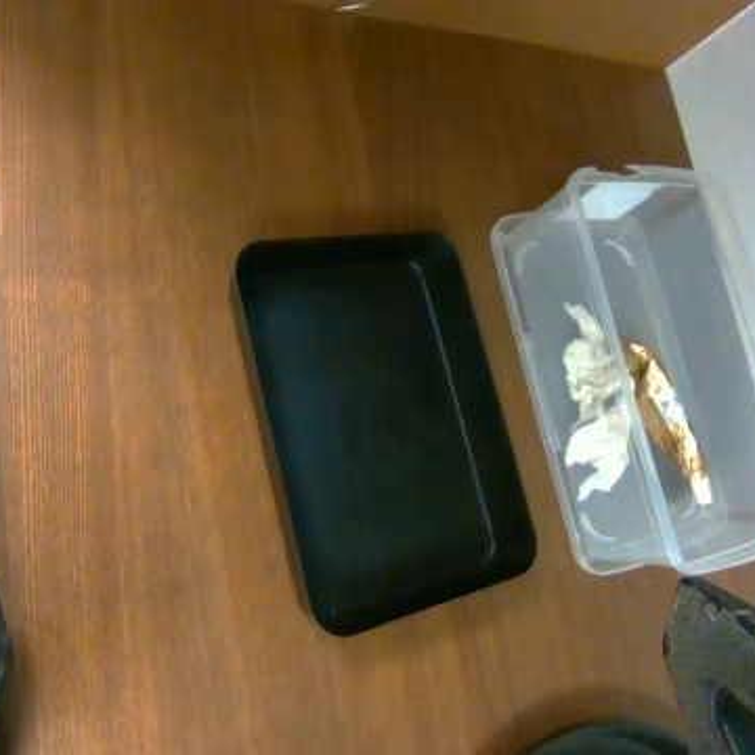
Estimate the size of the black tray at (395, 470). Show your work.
True span ≈ 28.4 cm
Edges: (330, 240), (431, 604)
Span in pixels = √((431 - 330)² + (604 - 240)²) = 378 px
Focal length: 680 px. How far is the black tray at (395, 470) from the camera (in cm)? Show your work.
Depth = focal length × true span / span in pixels = 680 × 28.4 / 378 = 51.1 cm
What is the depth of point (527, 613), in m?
0.541
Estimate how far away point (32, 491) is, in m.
0.416
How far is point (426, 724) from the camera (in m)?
0.485
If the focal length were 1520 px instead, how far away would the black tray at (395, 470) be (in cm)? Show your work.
Depth = focal length × true span / span in pixels = 1520 × 28.4 / 378 = 114.2 cm
